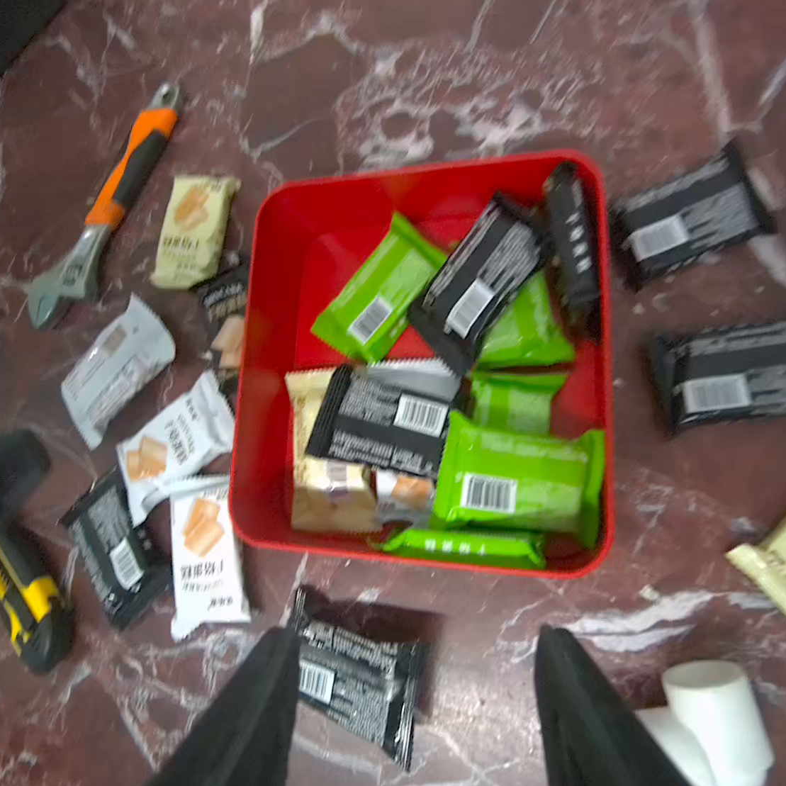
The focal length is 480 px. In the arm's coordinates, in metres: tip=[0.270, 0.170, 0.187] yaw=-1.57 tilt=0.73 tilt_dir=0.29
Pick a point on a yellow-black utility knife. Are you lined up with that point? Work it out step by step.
Yellow-black utility knife: at (22, 585)
Going straight down, the gripper lands at: (484, 571)
Gap right in the picture ≈ -0.313 m
Gap up in the picture ≈ -0.025 m
Picture right, in the arm's axes = (cos(yaw), sin(yaw)) = (cos(-1.57), sin(-1.57)) = (0.001, -1.000)
Picture up, in the arm's axes = (-sin(yaw), cos(yaw)) = (1.000, 0.001)
Move = gap right × picture right + gap up × picture up = -0.313 × (0.001, -1.000) + (-0.025) × (1.000, 0.001) = (-0.025, 0.313) m
New position = tip + move = (0.270, 0.170) + (-0.025, 0.313) = (0.245, 0.483) m
Distance to move = √((-0.025)² + 0.313²) = 0.314 m
Lined up (within 0.02 m)? 0.314 ≥ 0.02, so no
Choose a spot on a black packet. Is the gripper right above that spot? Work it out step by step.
Black packet: at (363, 675)
Going straight down, the gripper lands at: (484, 571)
Gap right in the picture ≈ -0.069 m
Gap up in the picture ≈ -0.055 m
Picture right, in the arm's axes = (cos(yaw), sin(yaw)) = (cos(-1.57), sin(-1.57)) = (0.001, -1.000)
Picture up, in the arm's axes = (-sin(yaw), cos(yaw)) = (1.000, 0.001)
Move = gap right × picture right + gap up × picture up = -0.069 × (0.001, -1.000) + (-0.055) × (1.000, 0.001) = (-0.055, 0.069) m
New position = tip + move = (0.270, 0.170) + (-0.055, 0.069) = (0.215, 0.239) m
Distance to move = √((-0.055)² + 0.069²) = 0.088 m
Lined up (within 0.02 m)? 0.088 ≥ 0.02, so no
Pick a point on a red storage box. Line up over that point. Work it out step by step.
Red storage box: at (304, 239)
Going straight down, the gripper lands at: (484, 571)
Gap right in the picture ≈ -0.117 m
Gap up in the picture ≈ 0.183 m
Picture right, in the arm's axes = (cos(yaw), sin(yaw)) = (cos(-1.57), sin(-1.57)) = (0.001, -1.000)
Picture up, in the arm's axes = (-sin(yaw), cos(yaw)) = (1.000, 0.001)
Move = gap right × picture right + gap up × picture up = -0.117 × (0.001, -1.000) + 0.183 × (1.000, 0.001) = (0.183, 0.117) m
New position = tip + move = (0.270, 0.170) + (0.183, 0.117) = (0.453, 0.287) m
Distance to move = √(0.183² + 0.117²) = 0.217 m
Lined up before the move (within 0.02 m)? 0.217 ≥ 0.02, so no
